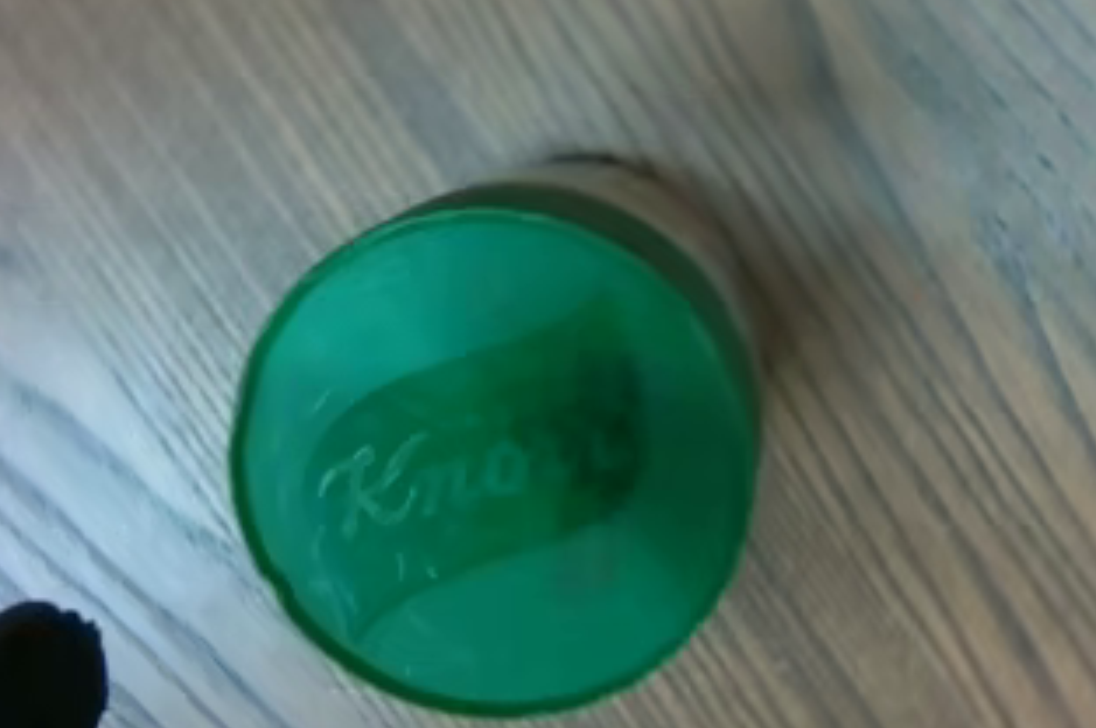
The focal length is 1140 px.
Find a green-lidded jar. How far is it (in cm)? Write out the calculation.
Location: (498, 393)
Opposite edges: (424, 206), (589, 701)
Apparent size = sqrt((589 - 424)^2 + (701 - 206)^2) = 522 px
True size ≈ 6.4 cm
Distance from the camera = focal length * true size / apparent size = 1140 * 6.4 / 522 = 14.0 cm
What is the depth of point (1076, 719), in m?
0.225
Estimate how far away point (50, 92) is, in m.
0.223
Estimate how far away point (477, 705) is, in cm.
14.1
